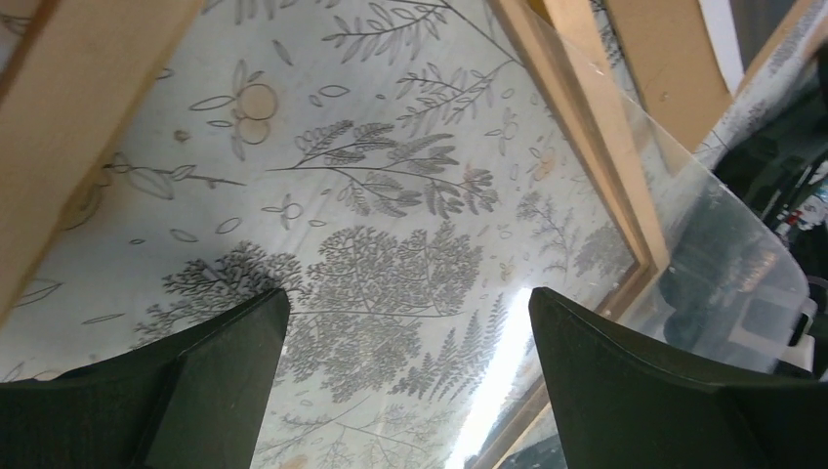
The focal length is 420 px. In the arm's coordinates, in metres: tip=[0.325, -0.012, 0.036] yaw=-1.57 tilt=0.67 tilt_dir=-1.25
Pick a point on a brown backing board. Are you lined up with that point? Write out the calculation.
Brown backing board: at (93, 53)
Where the gripper would land if lowered straight down: (370, 253)
Error right in the picture ~ -0.061 m
Error up in the picture ~ 0.085 m
Picture right, in the arm's axes = (cos(yaw), sin(yaw)) = (cos(-1.57), sin(-1.57)) = (0.001, -1.000)
Picture up, in the arm's axes = (-sin(yaw), cos(yaw)) = (1.000, 0.001)
Move = error right * picture right + error up * picture up = -0.061 * (0.001, -1.000) + 0.085 * (1.000, 0.001) = (0.085, 0.061) m
New position = tip + move = (0.325, -0.012) + (0.085, 0.061) = (0.410, 0.049) m
Length of the move = sqrt(0.085**2 + 0.061**2) = 0.105 m
Lined up (within 0.02 m)? 0.105 >= 0.02, so no
